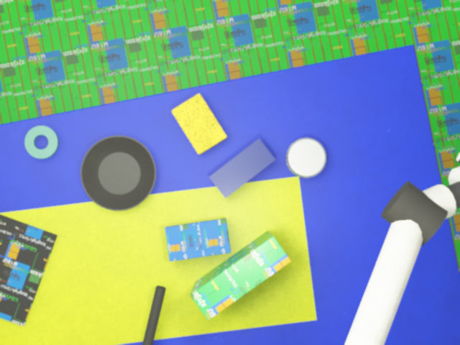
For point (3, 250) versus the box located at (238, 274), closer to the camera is the box located at (238, 274).
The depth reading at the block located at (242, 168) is 2.1 m.
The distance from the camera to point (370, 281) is 1.7 m.
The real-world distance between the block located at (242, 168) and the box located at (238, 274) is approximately 0.3 m.
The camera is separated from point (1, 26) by 3.0 m.
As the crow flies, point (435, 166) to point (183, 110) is 0.6 m.
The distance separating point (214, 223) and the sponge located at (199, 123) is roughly 0.2 m.
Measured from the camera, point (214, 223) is 2.0 m away.
